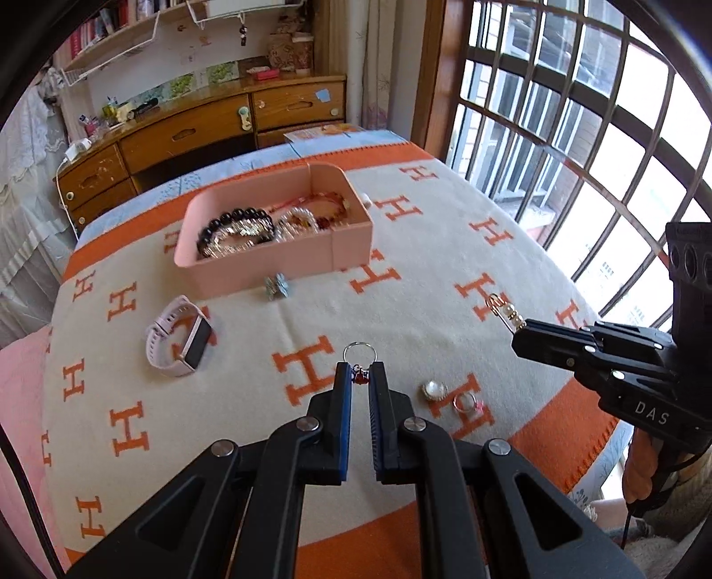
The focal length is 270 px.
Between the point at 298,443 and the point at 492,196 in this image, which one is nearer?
the point at 298,443

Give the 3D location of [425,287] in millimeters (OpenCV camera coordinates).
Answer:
(65, -13, 247)

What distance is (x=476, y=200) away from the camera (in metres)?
0.342

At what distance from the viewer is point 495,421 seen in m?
0.174

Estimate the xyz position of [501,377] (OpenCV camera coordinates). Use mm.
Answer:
(120, 62, 195)

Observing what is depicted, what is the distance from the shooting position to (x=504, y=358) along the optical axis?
20.6 cm

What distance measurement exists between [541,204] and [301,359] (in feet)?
6.741

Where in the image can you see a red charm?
[361, 356]

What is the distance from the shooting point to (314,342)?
0.212 metres

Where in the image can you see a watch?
(180, 339)

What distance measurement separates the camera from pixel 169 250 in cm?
27.3

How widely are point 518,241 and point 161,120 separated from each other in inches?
40.82

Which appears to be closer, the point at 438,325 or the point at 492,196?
the point at 438,325

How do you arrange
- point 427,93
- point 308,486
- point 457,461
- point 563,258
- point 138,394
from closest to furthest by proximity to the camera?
point 457,461
point 308,486
point 138,394
point 427,93
point 563,258

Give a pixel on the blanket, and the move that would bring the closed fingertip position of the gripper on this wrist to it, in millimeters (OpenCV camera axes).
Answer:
(423, 276), offset (66, -59, 124)

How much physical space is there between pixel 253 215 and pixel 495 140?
50.57 inches

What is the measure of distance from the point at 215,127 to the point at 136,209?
0.584 metres

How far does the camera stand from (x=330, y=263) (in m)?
0.247

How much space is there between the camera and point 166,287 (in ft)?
0.788

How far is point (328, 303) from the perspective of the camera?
23.4cm
